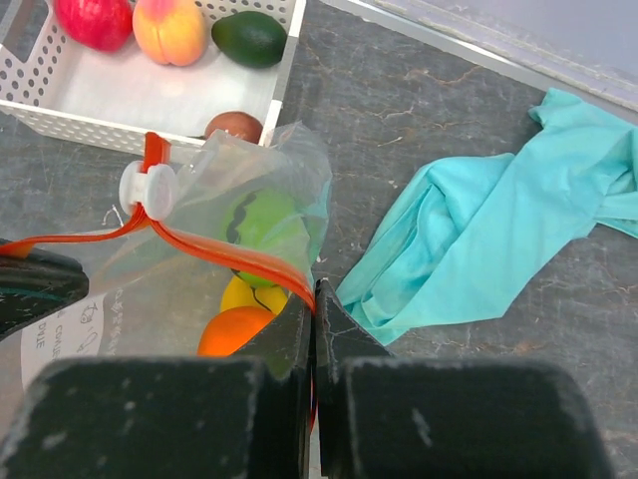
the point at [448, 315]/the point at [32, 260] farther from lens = point at [448, 315]
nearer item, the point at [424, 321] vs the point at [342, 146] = point at [424, 321]
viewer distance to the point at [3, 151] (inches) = 17.6
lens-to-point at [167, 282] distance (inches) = 16.5
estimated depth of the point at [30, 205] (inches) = 17.0
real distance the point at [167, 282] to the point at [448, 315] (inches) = 11.9
